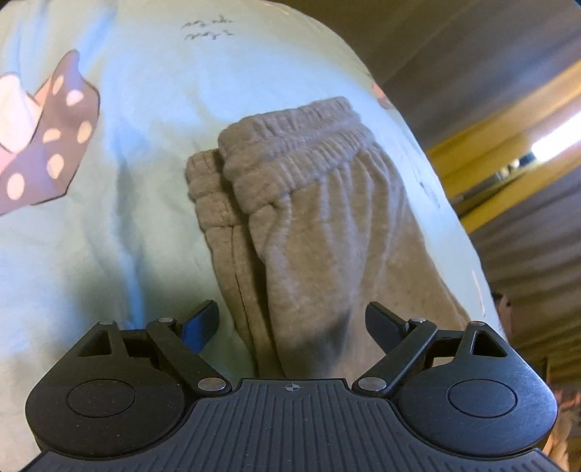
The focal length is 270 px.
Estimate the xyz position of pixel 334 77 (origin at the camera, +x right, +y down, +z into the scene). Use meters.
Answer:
(0.063, -0.241, 0.349)

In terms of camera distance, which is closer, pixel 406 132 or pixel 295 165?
pixel 295 165

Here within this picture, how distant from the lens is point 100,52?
6.00 inches

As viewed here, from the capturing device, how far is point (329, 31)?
45.5 centimetres

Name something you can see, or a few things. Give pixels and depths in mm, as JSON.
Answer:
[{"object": "ribbed cuff", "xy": [207, 189], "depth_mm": 164}, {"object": "ribbed elastic waistband", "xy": [291, 145], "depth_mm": 158}, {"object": "light blue bedsheet", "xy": [145, 153], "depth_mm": 158}]

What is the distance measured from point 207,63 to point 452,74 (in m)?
0.96

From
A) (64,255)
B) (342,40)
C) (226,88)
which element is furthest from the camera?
(342,40)

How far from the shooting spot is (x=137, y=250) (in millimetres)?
138

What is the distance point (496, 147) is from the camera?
2.552 feet

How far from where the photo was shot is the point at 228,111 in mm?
210

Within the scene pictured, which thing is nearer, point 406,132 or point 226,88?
point 226,88

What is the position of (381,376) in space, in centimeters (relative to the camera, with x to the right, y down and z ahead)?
(2.4, 3.6, 6.4)

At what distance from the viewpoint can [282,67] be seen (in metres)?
0.28

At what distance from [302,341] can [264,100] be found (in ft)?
0.71

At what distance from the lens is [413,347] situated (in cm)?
7.7

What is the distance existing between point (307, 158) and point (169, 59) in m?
0.17

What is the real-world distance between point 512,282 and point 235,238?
1.39m

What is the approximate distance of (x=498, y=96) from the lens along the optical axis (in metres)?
0.67
